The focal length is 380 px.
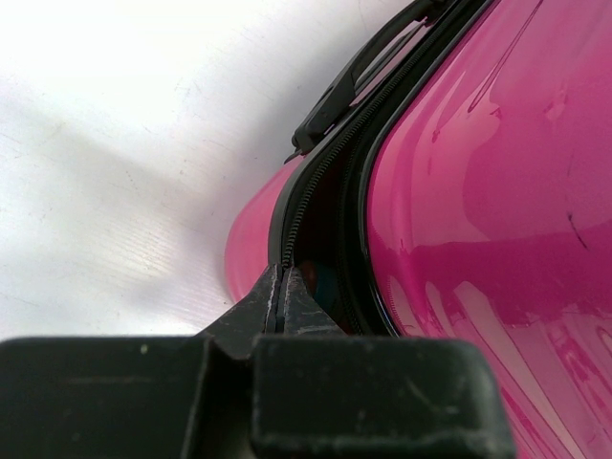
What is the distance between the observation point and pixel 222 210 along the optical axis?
0.865 ft

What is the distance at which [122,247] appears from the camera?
0.229 meters

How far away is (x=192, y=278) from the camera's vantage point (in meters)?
0.249

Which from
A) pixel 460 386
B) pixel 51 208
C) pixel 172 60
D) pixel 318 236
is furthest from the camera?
pixel 172 60

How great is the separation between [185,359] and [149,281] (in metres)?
0.217

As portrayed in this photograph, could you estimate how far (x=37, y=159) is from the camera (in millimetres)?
211

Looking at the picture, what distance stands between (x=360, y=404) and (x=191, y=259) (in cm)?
23.2

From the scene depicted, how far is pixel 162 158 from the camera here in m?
0.246

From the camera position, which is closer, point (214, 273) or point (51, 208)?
point (51, 208)

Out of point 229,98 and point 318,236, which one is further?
point 229,98

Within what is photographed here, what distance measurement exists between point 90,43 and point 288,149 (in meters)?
0.147

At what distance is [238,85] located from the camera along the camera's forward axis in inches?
11.02

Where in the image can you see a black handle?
[354, 77]

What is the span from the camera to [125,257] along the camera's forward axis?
229 millimetres

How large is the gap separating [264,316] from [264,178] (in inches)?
7.85

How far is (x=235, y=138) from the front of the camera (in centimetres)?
27.5

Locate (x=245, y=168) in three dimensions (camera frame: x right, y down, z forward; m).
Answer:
(-0.039, -0.047, 0.275)

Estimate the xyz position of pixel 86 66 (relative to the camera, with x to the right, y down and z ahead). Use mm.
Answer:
(-131, -103, 229)
